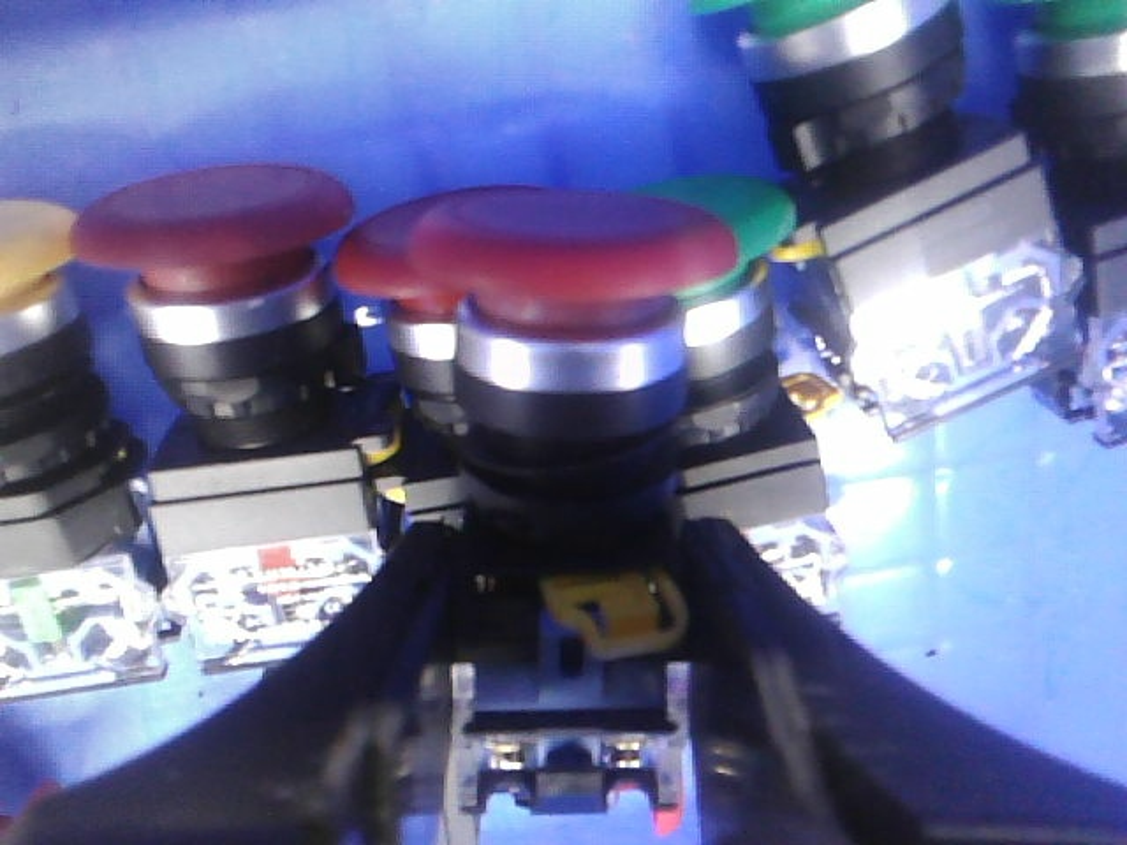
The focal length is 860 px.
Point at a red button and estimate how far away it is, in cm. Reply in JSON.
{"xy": [573, 247], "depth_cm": 9.0}
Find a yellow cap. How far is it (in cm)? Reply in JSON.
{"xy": [22, 247], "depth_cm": 11.9}
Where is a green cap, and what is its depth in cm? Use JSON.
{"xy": [749, 212], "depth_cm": 12.5}
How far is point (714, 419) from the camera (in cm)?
13.7
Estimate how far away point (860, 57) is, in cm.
11.9
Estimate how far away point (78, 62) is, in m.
0.135
